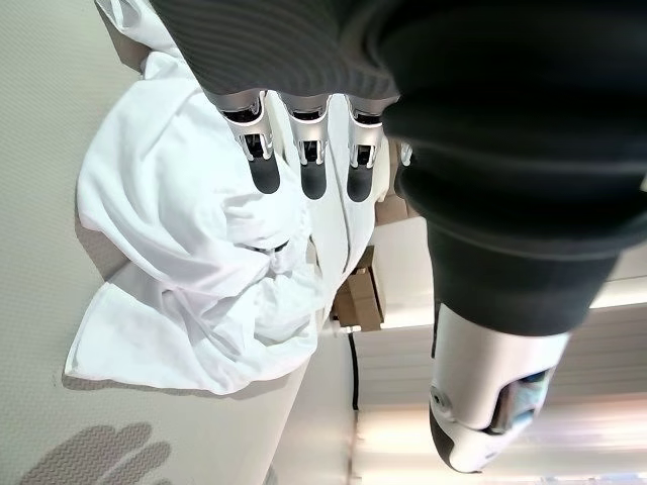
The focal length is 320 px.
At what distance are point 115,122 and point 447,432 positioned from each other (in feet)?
0.904

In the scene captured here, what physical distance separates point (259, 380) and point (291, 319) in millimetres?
82

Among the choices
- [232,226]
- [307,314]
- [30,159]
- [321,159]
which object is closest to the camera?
[321,159]

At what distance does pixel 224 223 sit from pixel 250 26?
183mm

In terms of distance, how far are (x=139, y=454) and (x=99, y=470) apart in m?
0.025

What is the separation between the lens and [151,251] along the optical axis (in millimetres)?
214

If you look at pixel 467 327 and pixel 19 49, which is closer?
pixel 467 327

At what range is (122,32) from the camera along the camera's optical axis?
260 millimetres

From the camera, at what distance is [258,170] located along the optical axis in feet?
0.507

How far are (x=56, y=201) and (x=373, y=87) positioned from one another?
8.83 inches

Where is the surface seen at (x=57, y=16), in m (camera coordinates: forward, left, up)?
(0.213, 0.190, 0.173)

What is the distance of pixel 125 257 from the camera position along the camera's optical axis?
230mm

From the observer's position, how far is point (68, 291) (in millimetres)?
202

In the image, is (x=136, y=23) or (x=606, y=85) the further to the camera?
(x=136, y=23)

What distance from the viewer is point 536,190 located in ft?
0.161

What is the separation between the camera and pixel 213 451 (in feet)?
0.975

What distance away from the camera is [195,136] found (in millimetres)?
260

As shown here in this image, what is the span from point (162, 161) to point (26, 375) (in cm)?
15.9

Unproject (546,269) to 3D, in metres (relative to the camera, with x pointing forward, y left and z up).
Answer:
(0.052, -0.036, -0.001)

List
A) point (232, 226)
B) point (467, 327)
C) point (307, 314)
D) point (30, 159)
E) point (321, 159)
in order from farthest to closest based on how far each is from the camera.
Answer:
point (307, 314) > point (232, 226) > point (30, 159) > point (321, 159) > point (467, 327)

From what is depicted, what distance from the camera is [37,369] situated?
0.618ft

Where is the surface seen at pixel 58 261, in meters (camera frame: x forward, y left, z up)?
(0.199, 0.172, 0.002)

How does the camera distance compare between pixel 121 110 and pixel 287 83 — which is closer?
pixel 287 83
